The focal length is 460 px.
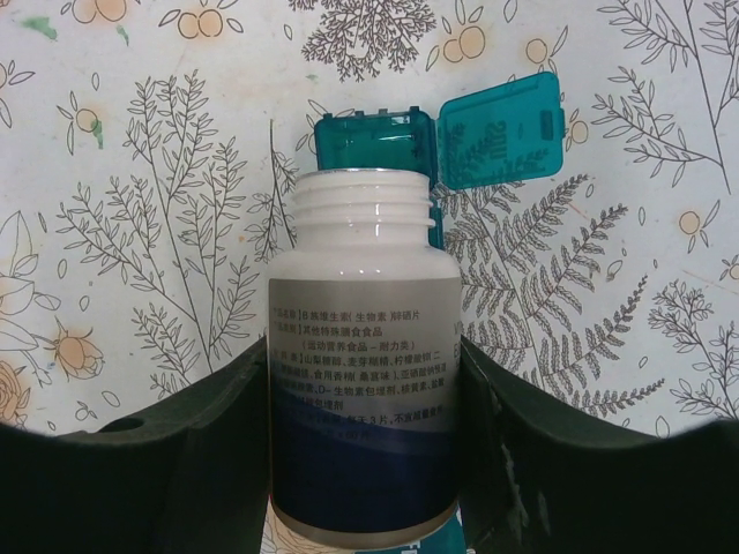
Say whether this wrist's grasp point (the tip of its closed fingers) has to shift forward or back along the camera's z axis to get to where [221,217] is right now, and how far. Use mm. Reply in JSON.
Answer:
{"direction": "forward", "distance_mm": 23}

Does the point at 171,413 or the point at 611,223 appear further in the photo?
the point at 611,223

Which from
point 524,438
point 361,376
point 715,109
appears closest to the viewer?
point 524,438

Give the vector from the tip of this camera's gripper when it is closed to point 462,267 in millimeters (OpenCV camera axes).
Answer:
(37, -25, 26)

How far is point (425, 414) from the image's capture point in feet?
0.331

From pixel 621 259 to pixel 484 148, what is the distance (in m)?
0.080

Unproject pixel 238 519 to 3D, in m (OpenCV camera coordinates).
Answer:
(-0.027, 0.049, 0.093)

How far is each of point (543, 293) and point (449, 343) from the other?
8.5 centimetres

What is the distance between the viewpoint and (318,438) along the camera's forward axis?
98 millimetres

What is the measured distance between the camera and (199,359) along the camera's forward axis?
178 millimetres

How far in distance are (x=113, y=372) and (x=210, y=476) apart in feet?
0.413

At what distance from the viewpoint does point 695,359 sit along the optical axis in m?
0.179

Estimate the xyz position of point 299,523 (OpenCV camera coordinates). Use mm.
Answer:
(-16, 55, 102)

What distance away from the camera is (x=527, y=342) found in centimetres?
17.8

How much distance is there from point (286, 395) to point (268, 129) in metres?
0.107

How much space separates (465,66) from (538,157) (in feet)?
0.200

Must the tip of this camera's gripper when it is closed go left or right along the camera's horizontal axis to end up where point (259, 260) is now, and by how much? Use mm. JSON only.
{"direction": "left", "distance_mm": 41}

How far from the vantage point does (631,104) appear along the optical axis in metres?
0.168

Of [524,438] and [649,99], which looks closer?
[524,438]

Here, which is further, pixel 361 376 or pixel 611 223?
pixel 611 223

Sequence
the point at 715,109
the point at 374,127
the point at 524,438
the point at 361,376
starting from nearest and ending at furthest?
1. the point at 524,438
2. the point at 361,376
3. the point at 374,127
4. the point at 715,109

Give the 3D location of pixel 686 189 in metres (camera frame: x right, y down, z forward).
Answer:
(0.121, -0.035, 0.172)

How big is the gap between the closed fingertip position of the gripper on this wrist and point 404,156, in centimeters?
6.2

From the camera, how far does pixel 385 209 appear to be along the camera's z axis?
104 mm

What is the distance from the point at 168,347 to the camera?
0.178 m

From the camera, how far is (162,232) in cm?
17.3

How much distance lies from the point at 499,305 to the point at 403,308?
0.089m
